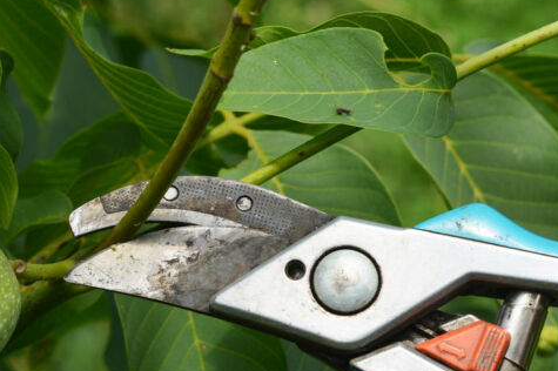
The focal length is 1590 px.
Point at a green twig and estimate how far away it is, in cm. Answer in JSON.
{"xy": [212, 83], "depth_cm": 30.8}
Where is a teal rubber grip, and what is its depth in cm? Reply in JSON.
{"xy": [526, 240], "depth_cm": 37.4}
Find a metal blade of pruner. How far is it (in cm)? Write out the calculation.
Pixel: (195, 243)
Edge pixels: (65, 277), (329, 215)
Apparent size = √((329 − 65)² + (277 − 215)²) = 271 px
Physical size ≈ 6.4 cm
Depth = focal length × physical size ÷ apparent size = 1590 × 6.4 ÷ 271 = 37.5 cm
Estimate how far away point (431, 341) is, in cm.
37.3
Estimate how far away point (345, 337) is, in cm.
37.4
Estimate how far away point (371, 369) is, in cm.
37.2
